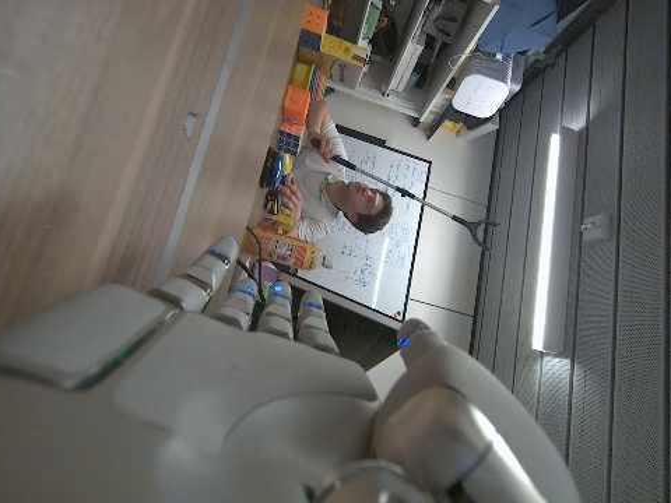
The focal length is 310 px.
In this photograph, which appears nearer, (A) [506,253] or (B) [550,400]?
(B) [550,400]

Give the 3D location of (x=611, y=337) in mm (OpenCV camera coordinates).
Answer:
(1249, 361, 1382)

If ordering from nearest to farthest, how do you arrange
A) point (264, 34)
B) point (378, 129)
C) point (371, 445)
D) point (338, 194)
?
point (371, 445)
point (264, 34)
point (338, 194)
point (378, 129)

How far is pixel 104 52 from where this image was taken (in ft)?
0.441

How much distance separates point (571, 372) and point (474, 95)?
1.567 meters

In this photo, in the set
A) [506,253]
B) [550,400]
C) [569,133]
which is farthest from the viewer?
[506,253]

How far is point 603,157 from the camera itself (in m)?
1.630

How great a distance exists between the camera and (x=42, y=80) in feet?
0.361

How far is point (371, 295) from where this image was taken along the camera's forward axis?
205.7 centimetres

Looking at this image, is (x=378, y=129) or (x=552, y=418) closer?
(x=552, y=418)

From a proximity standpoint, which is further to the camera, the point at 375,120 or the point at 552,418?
the point at 375,120

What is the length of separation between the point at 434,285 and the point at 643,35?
1.681 m

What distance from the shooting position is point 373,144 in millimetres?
2248

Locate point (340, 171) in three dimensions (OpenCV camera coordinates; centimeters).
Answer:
(2.5, -35.2, 148.2)

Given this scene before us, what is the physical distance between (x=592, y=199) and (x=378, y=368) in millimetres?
1582

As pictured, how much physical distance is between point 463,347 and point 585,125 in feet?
5.048

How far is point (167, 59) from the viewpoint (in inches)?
7.15

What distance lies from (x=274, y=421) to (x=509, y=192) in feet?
8.753

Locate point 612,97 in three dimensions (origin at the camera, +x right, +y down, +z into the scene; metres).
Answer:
(1.480, -0.759, 1.656)

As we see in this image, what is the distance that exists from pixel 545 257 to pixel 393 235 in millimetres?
894

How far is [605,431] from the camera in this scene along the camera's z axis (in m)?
1.306

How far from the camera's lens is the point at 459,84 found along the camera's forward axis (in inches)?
77.67

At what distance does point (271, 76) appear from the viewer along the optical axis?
1.489 ft
